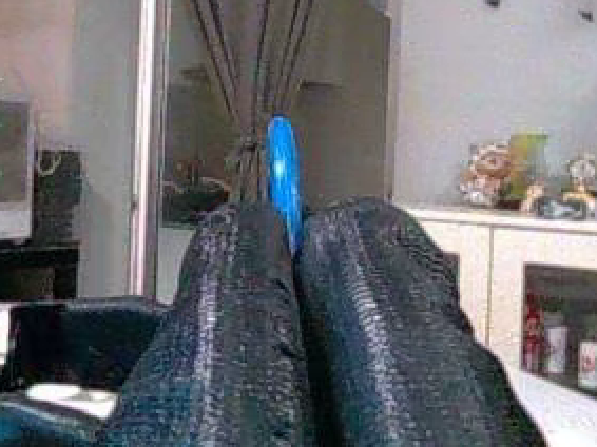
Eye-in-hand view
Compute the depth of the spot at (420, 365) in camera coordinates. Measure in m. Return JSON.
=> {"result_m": 0.066}
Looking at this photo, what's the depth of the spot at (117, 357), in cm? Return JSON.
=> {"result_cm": 24.7}
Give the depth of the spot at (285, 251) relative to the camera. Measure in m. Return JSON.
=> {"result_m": 0.087}
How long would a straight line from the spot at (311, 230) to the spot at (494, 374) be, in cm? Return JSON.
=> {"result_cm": 2.9}
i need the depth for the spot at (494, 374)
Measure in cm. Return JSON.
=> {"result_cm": 6.9}
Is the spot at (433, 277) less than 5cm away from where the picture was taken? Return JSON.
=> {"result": false}
